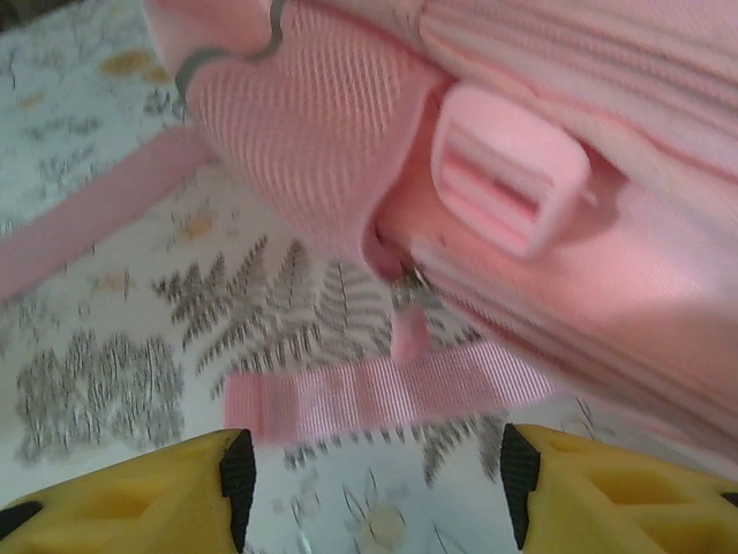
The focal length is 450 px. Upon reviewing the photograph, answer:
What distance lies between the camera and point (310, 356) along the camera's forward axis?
0.553 feet

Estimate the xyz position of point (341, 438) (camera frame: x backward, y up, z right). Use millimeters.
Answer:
(-149, -53, -10)

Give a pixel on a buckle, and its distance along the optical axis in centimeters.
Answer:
(507,184), 9.3 centimeters

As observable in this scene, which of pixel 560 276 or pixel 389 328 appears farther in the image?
pixel 389 328

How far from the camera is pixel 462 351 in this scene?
0.539 feet

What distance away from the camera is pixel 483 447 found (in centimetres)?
14.3

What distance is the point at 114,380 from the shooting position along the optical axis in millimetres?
169

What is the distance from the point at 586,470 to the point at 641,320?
0.045m

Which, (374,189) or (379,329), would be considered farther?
(379,329)

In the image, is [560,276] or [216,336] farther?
[216,336]

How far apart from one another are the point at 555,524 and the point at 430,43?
0.097m

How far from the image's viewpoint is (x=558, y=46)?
0.084m

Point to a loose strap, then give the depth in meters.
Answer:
(381,392), 0.157 meters

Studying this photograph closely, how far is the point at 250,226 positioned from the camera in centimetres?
21.2

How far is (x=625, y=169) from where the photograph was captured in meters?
0.079

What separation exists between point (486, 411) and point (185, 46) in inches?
6.08

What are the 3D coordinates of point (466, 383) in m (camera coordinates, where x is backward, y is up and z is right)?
(-0.157, -0.037, 0.033)

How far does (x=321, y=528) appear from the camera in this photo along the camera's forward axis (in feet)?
0.437
